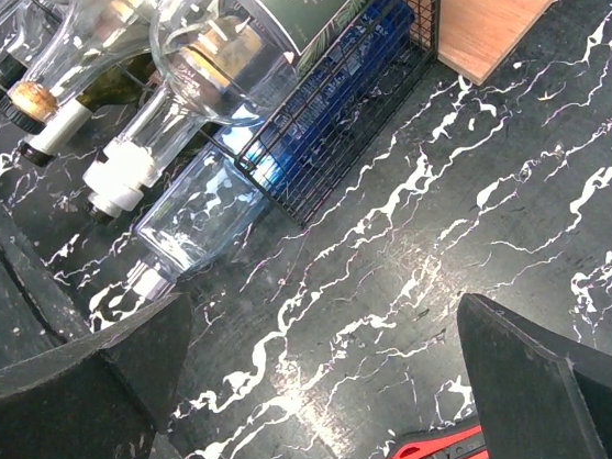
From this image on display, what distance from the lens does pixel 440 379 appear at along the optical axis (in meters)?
0.37

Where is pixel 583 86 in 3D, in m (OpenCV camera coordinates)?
(0.238, -0.123, 0.395)

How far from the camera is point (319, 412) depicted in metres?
0.38

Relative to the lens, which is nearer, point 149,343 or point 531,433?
point 531,433

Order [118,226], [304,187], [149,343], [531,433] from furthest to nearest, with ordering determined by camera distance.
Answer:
[118,226], [304,187], [149,343], [531,433]

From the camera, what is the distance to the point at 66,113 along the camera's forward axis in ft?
1.44

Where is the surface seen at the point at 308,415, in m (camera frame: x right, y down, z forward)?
(0.002, 0.152, 0.385)

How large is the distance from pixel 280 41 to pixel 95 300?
12.40 inches

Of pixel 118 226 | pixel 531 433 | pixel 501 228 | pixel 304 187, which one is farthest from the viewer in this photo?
pixel 118 226

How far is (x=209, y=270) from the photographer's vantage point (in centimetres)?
43.5

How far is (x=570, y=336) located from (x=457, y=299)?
89mm

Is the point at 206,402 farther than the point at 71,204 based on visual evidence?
No

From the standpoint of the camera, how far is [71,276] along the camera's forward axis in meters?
0.47

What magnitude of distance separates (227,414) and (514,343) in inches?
13.57

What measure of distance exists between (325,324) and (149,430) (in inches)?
11.42

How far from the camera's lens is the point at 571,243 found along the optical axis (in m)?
0.37

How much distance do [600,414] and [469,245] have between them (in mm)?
331

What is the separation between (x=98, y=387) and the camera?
0.299 ft

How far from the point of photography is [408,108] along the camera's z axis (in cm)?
42.7

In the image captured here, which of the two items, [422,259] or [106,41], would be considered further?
[422,259]

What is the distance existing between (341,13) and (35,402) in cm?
26.1

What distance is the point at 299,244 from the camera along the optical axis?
0.42 metres

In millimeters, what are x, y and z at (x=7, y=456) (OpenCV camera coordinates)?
(-41, 31, 66)
